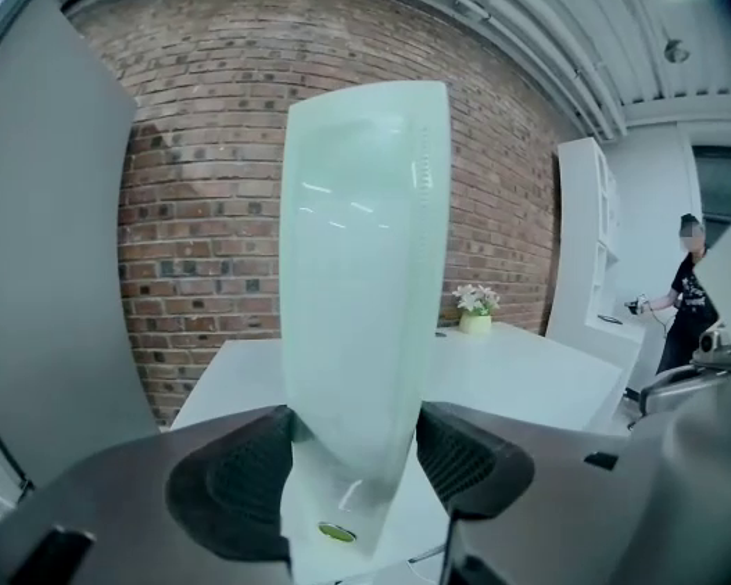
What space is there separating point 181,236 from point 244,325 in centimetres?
34.1

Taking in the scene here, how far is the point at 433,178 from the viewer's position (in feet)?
0.19

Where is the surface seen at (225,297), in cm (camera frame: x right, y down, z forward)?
(-43.1, 1.2, 56.9)

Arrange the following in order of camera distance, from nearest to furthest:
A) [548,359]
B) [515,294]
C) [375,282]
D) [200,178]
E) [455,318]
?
[375,282], [200,178], [548,359], [455,318], [515,294]

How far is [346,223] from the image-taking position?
0.214ft

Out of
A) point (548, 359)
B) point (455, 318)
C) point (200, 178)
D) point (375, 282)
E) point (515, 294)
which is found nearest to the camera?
point (375, 282)

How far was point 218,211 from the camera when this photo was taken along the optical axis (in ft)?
1.71

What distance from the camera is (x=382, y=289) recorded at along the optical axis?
0.210 feet

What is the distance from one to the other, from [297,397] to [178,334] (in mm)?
735

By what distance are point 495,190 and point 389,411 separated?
115.7 centimetres

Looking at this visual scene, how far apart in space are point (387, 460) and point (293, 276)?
8.8 cm

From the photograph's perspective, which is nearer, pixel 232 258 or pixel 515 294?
pixel 232 258

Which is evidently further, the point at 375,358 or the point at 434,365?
the point at 434,365

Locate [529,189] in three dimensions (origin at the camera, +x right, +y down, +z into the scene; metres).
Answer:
(0.945, -0.606, 0.973)

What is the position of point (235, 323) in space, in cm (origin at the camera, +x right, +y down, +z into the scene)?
(-41.4, 9.7, 59.2)

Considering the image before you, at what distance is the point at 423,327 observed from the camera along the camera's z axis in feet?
0.22

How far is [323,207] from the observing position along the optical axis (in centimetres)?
6.7

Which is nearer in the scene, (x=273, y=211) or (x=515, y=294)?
(x=273, y=211)

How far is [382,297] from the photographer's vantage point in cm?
6.4

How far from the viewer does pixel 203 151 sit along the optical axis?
1.531 feet

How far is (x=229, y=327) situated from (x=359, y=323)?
68.3cm

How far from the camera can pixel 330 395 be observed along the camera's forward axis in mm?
72
